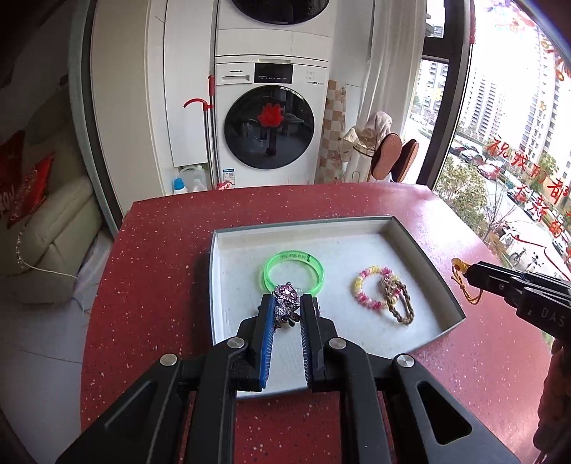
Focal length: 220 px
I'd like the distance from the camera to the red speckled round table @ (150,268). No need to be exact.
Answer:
The depth is 27 cm.
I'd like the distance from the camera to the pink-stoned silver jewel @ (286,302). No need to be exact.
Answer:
The depth is 13 cm.
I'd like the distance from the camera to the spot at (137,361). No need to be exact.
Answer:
The depth is 18 cm.
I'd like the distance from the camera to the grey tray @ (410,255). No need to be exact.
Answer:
The depth is 31 cm.
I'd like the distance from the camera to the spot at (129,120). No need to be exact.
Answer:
The depth is 60 cm.
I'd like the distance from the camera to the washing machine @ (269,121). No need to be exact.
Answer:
The depth is 104 cm.
